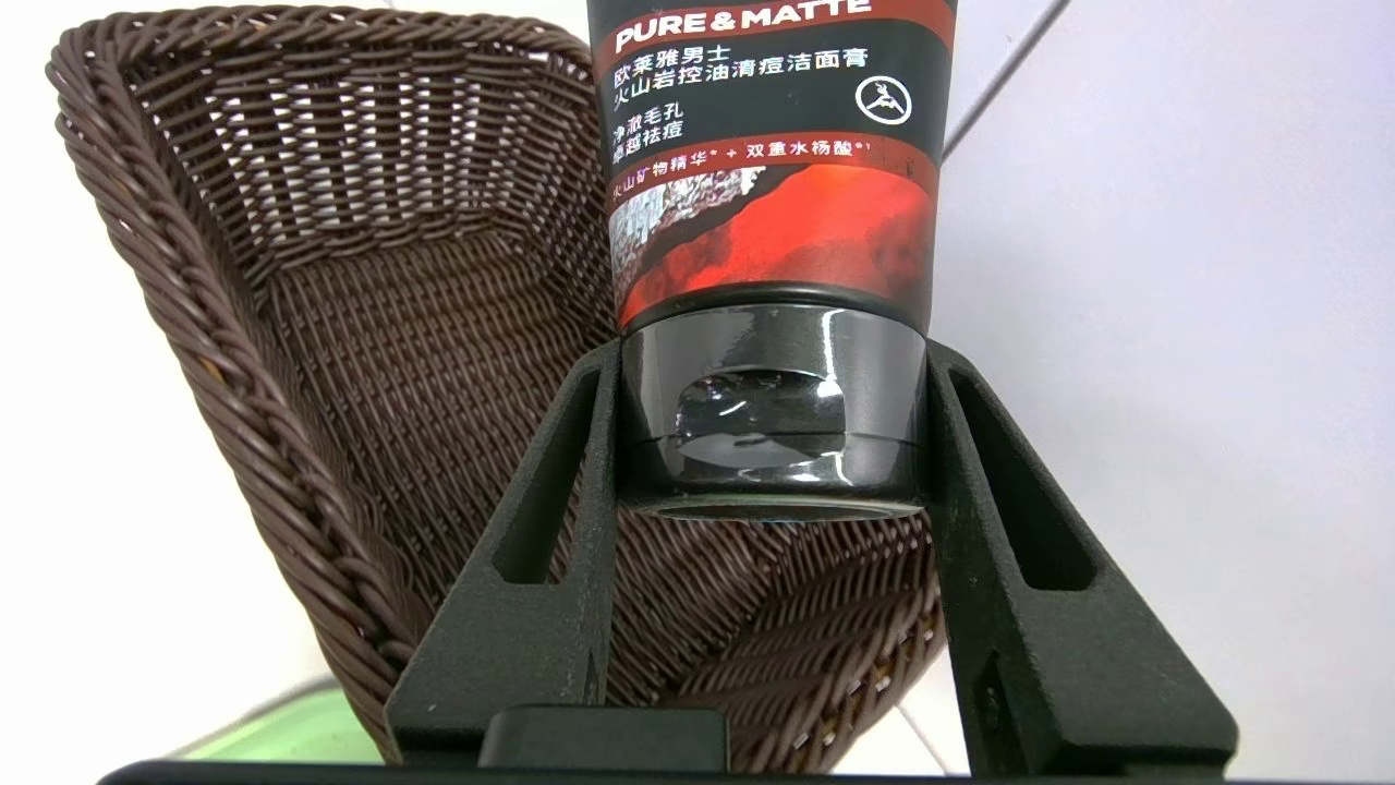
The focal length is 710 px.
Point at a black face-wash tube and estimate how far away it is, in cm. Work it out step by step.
Position in the image: (772, 99)
Opposite edges: (613, 260), (931, 260)
Apparent size = 931 - 613 = 318 px
Real size ≈ 4.4 cm
Distance = focal length × real size / apparent size = 710 × 4.4 / 318 = 9.8 cm
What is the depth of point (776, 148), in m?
0.090
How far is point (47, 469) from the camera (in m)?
0.224
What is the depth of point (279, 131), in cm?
25.8
